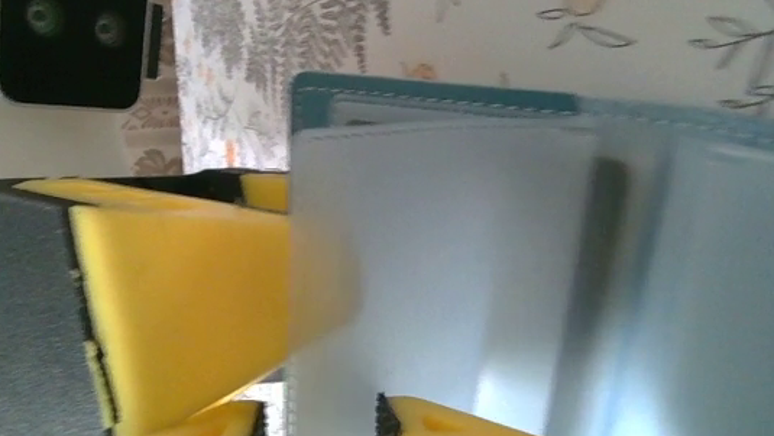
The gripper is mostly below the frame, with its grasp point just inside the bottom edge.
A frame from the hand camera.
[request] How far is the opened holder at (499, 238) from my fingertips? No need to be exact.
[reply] 4 cm
